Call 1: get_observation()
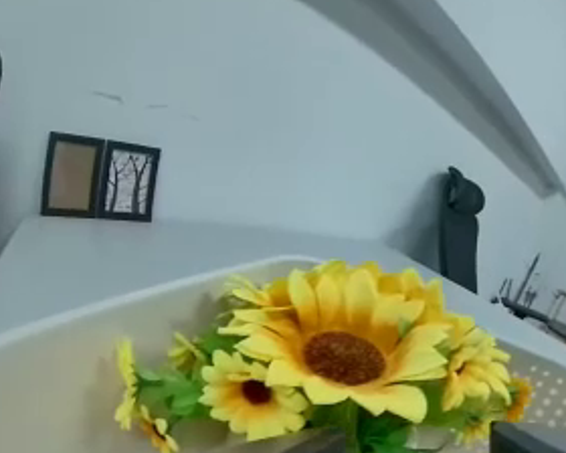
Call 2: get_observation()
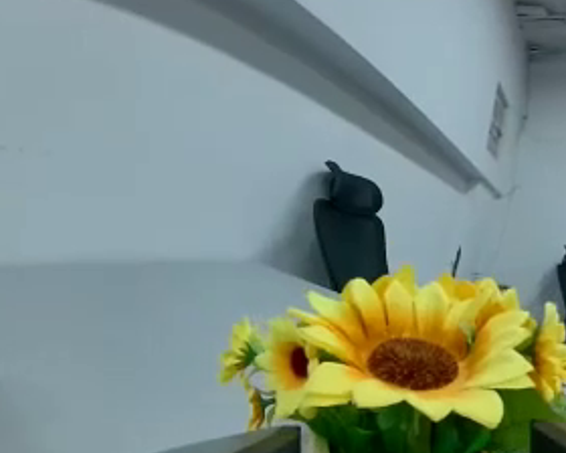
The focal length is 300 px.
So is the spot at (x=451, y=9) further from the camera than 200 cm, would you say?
Nope
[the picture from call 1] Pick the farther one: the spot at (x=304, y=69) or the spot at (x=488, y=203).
The spot at (x=488, y=203)
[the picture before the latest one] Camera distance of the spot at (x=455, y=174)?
103.3 cm
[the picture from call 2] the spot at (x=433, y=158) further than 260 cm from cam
Nope
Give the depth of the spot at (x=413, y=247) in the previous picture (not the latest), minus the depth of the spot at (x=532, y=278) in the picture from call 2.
-79.5 cm
